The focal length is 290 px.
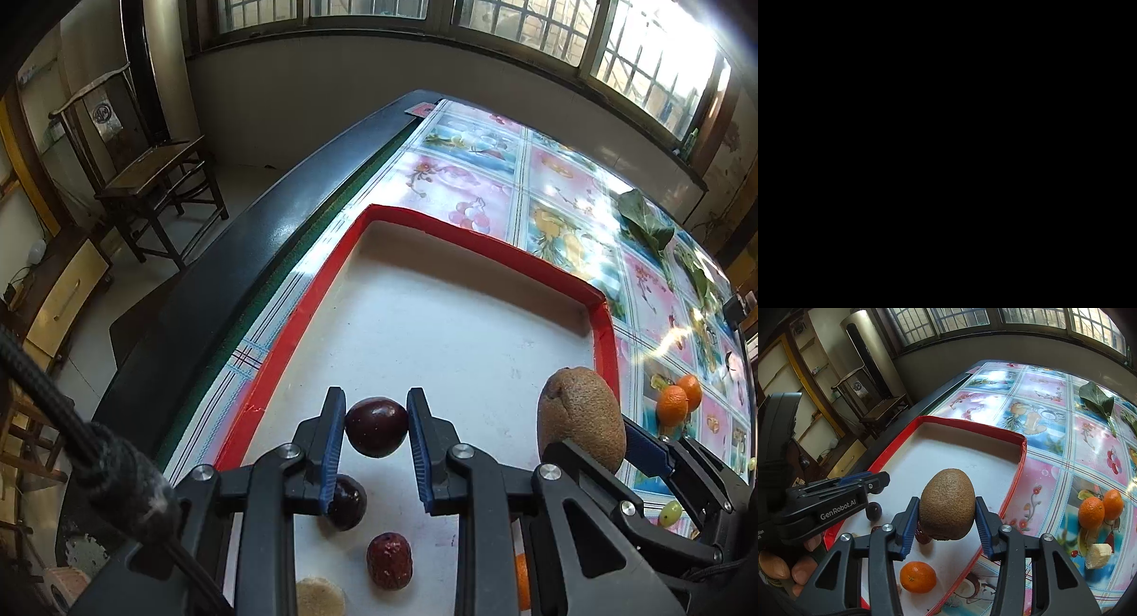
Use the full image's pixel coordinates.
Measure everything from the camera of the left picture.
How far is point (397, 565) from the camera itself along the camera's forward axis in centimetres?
9.6

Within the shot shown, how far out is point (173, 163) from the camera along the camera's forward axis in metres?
0.794

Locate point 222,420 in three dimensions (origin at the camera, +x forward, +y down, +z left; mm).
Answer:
(144, 57, 89)

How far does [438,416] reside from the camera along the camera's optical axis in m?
0.153

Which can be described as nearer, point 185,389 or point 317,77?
point 185,389

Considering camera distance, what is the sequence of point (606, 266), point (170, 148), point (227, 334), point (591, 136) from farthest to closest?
1. point (170, 148)
2. point (591, 136)
3. point (606, 266)
4. point (227, 334)

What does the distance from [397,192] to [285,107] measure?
4.392 feet

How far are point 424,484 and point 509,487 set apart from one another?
0.080ft

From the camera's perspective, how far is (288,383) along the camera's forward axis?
0.509 ft

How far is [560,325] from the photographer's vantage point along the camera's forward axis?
0.622 feet

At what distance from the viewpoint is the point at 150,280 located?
3.492 feet

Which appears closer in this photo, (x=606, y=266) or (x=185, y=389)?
(x=185, y=389)

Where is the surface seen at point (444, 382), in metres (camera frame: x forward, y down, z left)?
(0.164, 0.036, -0.039)

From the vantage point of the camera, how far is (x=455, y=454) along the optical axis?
7.6 cm

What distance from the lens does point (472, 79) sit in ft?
2.590

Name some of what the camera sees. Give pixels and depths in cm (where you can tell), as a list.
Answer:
- dark plum [377, 427]: 10.8 cm
- wooden chair [157, 171]: 74.9 cm
- green grape [671, 513]
- wrinkled red date [389, 561]: 9.7 cm
- red-rimmed tray [477, 238]: 19.3 cm

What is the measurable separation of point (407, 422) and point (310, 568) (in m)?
0.095
